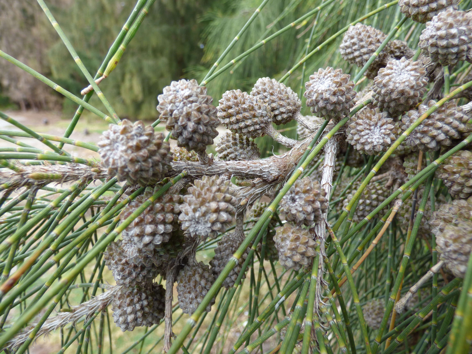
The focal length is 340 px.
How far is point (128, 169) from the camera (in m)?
0.080
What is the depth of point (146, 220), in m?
0.086
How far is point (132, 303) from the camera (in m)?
0.102
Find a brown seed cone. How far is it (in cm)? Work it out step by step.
Position in the image: (134, 153)
Endpoints: (100, 137), (169, 169)
Size in the image = sqrt((169 - 100)^2 + (169 - 137)^2) = 76 px
Actual size: about 1.8 cm
Depth = focal length * actual size / size in the image = 340 * 1.8 / 76 = 8.1 cm
